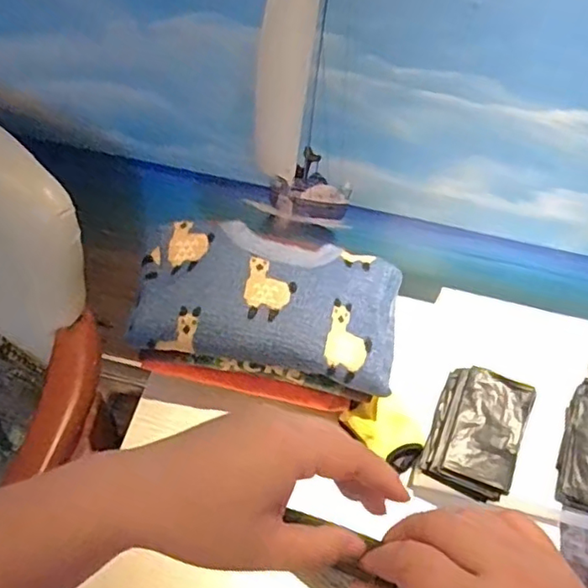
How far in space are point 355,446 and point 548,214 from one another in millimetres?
617

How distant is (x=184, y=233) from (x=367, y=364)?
29.3 centimetres

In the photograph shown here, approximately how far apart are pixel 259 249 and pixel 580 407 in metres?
0.48

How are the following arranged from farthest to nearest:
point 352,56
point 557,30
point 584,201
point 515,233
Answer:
point 515,233, point 584,201, point 352,56, point 557,30

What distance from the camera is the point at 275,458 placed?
0.28 metres

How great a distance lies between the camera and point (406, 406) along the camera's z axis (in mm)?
1201

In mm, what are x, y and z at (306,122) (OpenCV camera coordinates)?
(16, -226, 769)

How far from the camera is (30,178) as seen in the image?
2.552ft

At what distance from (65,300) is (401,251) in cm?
51.1

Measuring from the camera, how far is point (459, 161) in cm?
75.1

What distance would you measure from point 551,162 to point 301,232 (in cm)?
38.1

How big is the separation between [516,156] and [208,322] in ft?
1.40

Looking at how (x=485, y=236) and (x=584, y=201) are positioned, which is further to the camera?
(x=485, y=236)

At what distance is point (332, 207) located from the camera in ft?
2.93

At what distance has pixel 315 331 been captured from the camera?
27.93 inches

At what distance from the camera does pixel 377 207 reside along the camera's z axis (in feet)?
2.81

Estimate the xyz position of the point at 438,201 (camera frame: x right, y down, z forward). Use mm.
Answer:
(204, -130, 823)

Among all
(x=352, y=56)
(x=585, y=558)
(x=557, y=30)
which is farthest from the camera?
(x=585, y=558)

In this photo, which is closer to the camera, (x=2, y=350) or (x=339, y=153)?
(x=339, y=153)

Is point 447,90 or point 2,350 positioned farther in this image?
point 2,350

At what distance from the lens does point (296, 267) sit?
2.480ft

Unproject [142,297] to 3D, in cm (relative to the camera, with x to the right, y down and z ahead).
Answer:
(-19.3, 0.5, 74.4)

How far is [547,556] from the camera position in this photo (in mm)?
262
